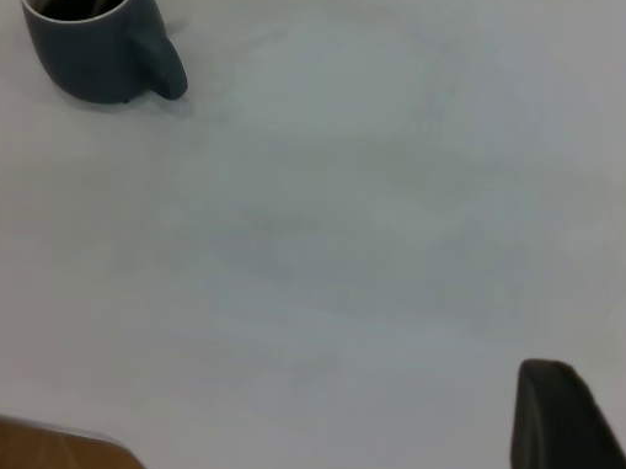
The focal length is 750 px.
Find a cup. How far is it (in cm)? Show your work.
Location: (94, 53)
Endpoints: (39, 56), (158, 6)
Span in pixels = √((158 - 39)² + (56 - 6)²) = 129 px
Actual span ≈ 9.1 cm
Distance = focal length · actual span / span in pixels = 750 · 9.1 / 129 = 52.9 cm
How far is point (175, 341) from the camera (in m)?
0.488
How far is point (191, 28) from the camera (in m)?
0.626
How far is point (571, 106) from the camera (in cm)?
59.2
